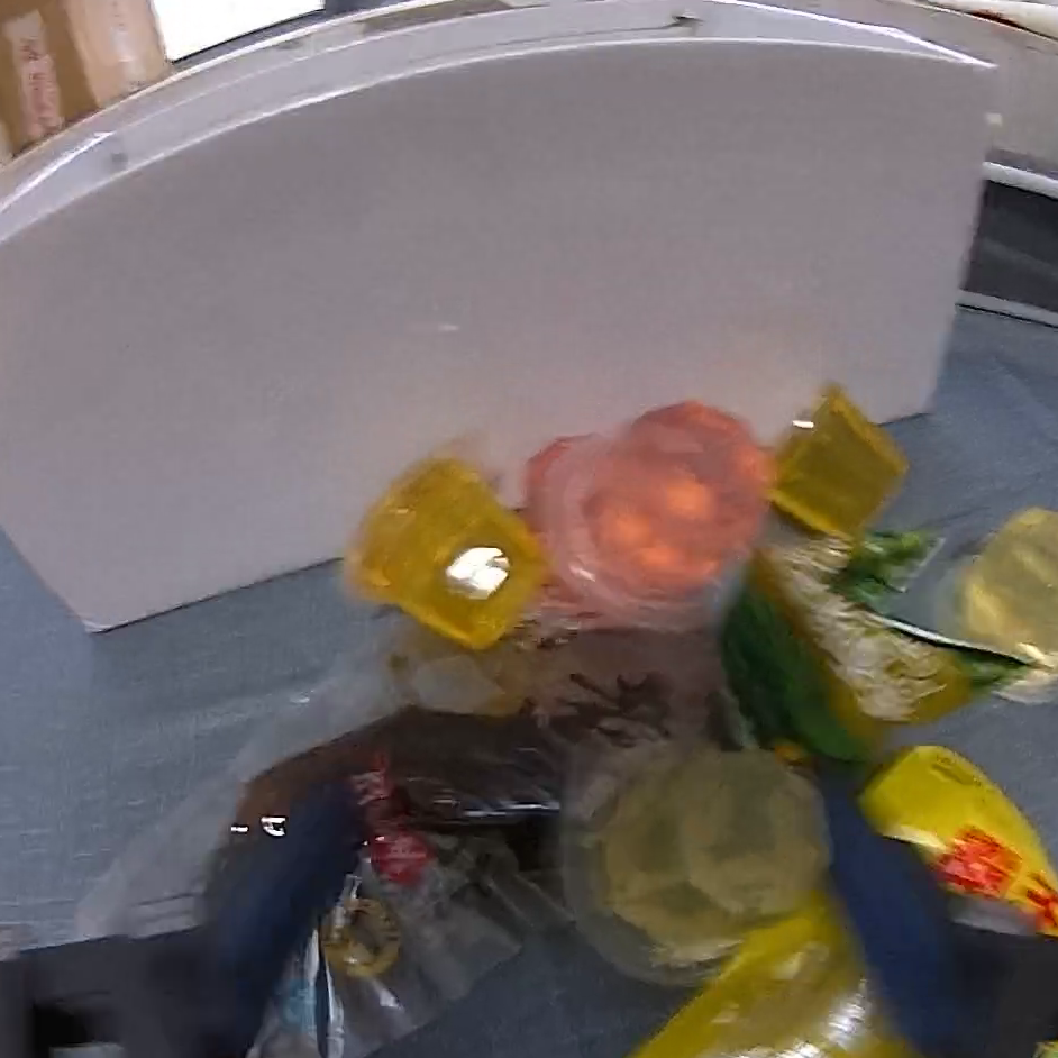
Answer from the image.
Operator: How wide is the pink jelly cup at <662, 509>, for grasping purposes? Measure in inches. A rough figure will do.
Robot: 2 in
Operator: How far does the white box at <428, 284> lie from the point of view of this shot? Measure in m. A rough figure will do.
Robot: 0.13 m
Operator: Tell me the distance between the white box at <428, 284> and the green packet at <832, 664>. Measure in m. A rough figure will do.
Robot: 0.11 m
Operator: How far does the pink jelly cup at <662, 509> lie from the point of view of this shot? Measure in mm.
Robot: 135 mm
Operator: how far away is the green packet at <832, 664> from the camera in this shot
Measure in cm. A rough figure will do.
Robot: 12 cm
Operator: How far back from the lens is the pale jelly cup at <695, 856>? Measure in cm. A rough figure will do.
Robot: 10 cm
